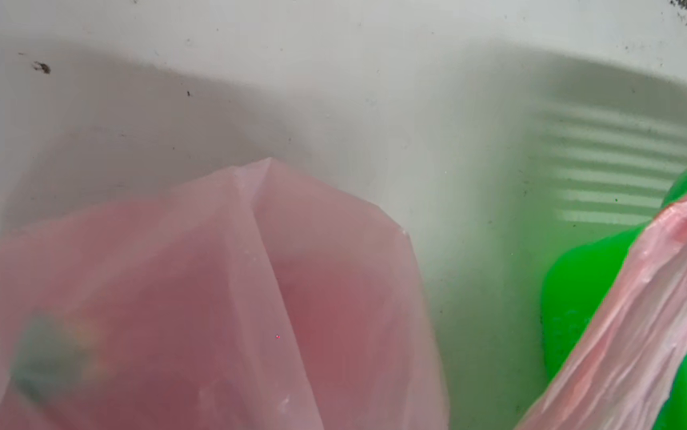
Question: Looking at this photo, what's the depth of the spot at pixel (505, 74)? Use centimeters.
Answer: 34.2cm

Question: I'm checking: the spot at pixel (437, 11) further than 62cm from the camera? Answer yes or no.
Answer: No

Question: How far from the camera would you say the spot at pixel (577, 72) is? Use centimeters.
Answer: 37.6cm

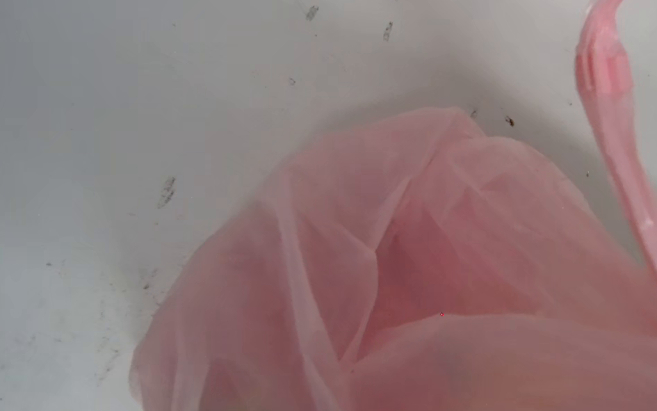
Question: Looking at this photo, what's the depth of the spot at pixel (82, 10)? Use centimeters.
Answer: 22.9cm

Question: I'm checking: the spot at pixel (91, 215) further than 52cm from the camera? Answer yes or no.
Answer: No

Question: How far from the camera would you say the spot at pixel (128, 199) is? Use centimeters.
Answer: 21.7cm

